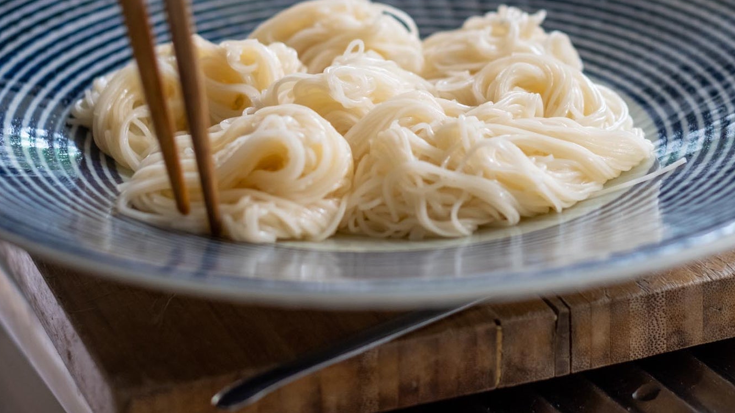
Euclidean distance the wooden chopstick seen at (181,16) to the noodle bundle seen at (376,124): 8.9 cm.
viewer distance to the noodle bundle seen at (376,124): 51.7 cm.
